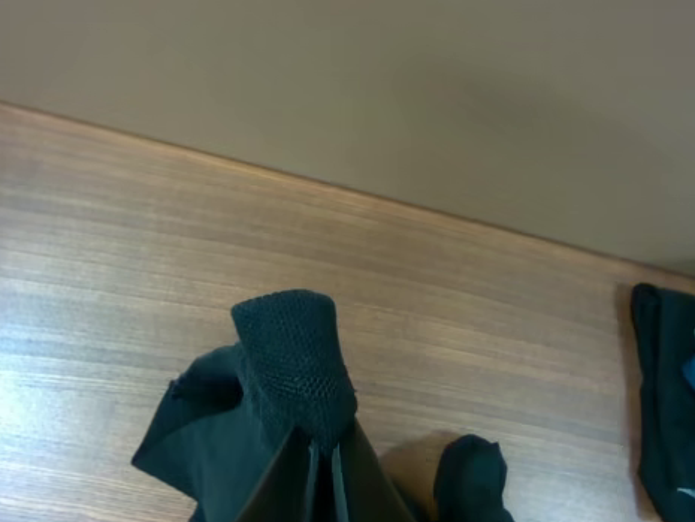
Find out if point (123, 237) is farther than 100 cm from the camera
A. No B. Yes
A
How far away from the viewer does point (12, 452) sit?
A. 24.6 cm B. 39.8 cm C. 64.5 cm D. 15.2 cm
B
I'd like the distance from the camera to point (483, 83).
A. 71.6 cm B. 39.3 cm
B
